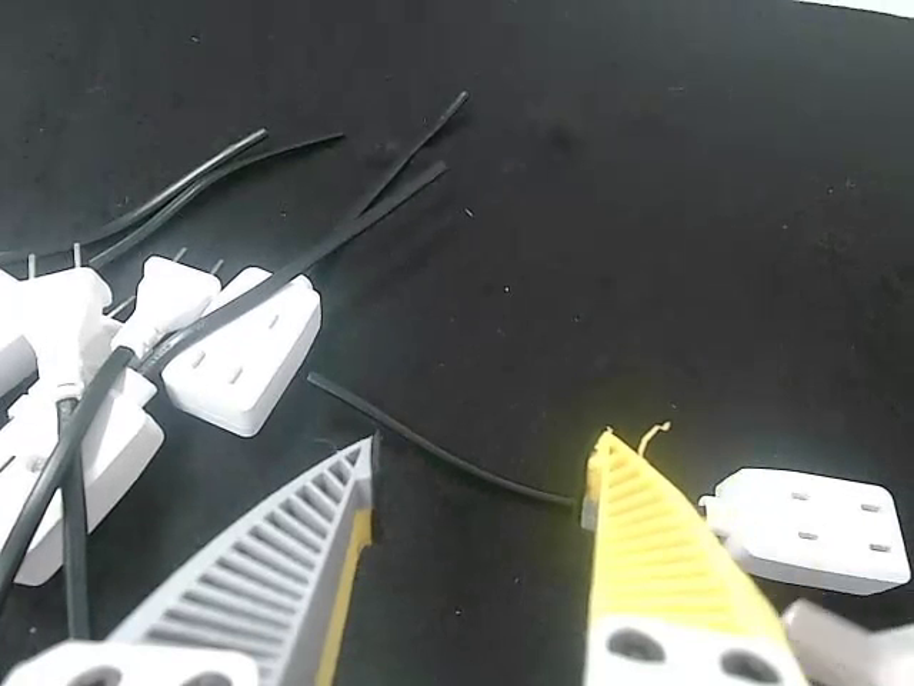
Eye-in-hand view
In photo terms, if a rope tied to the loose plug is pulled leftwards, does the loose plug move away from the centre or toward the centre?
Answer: away from the centre
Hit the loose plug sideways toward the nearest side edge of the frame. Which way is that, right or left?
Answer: left
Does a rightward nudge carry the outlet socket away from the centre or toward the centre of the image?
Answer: toward the centre
